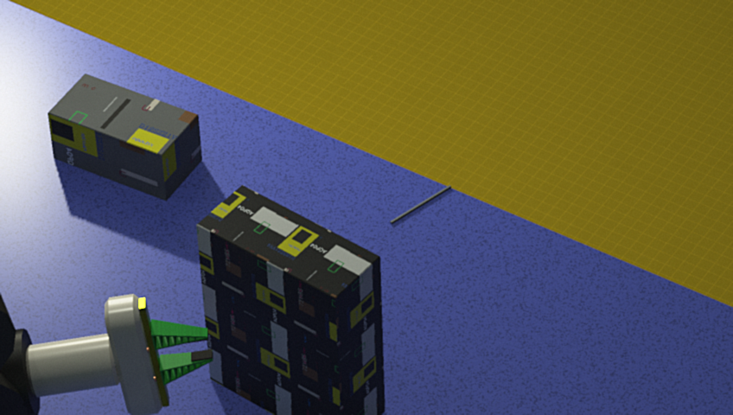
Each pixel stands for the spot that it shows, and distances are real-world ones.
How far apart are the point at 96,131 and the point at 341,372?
46.2 cm

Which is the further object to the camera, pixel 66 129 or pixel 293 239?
pixel 66 129

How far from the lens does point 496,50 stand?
4.41 m

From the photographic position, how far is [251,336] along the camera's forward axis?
2.71m

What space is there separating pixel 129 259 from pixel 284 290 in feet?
1.10

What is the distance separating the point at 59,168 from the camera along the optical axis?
3020 millimetres

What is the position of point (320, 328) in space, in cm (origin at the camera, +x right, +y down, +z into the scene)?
(-4.2, 10.9, 262.5)

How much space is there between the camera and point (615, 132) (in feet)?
14.01

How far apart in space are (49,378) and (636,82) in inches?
74.52

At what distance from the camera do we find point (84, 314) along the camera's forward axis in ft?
9.40

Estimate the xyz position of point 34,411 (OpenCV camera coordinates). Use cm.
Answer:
(-29.9, 18.3, 262.7)

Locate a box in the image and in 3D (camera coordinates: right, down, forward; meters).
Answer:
[290, 310], at (-0.068, 0.093, 2.638)

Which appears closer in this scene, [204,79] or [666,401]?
[666,401]

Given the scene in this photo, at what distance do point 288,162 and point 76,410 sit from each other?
393 mm

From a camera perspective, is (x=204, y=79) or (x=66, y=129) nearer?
(x=66, y=129)

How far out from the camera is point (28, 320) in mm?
2861

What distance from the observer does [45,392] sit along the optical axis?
2.63 meters

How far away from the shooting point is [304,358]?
2669 millimetres
